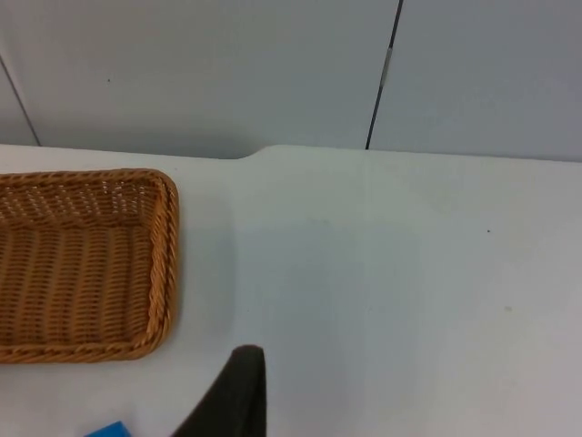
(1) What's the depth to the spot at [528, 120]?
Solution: Around 62.3 centimetres.
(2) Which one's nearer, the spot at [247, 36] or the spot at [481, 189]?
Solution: The spot at [247, 36].
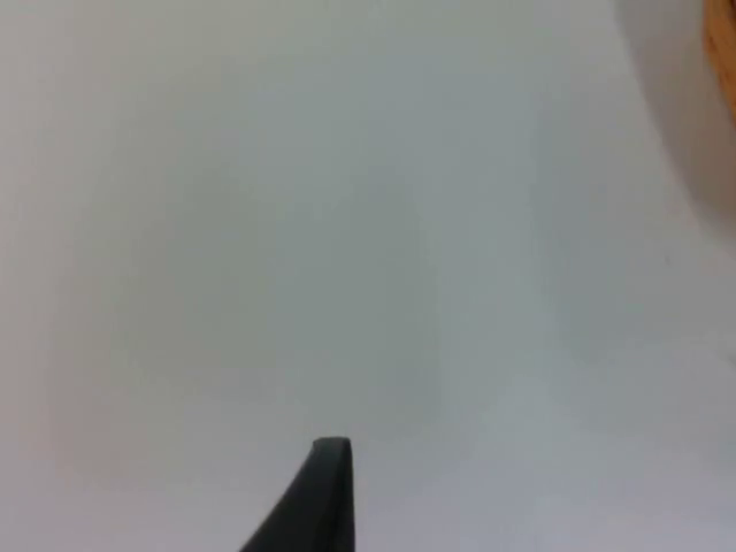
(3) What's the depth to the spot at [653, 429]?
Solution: Around 31.3 centimetres.
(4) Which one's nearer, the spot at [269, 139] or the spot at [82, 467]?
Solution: The spot at [82, 467].
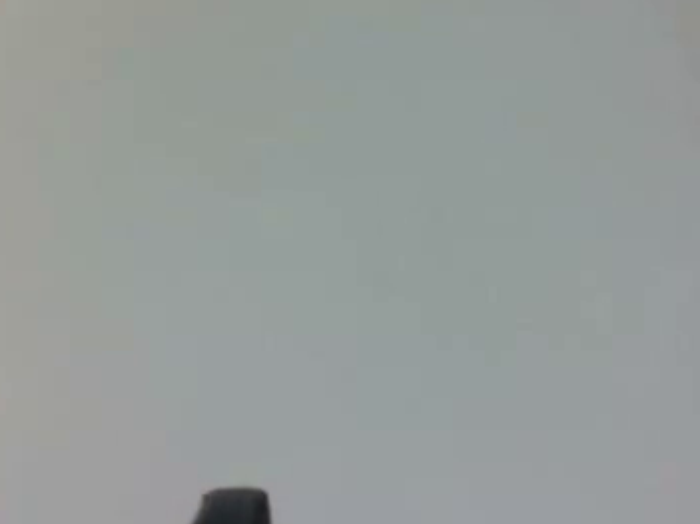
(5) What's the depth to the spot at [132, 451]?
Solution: Around 46.1 centimetres.
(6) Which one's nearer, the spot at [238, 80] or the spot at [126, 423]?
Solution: The spot at [126, 423].
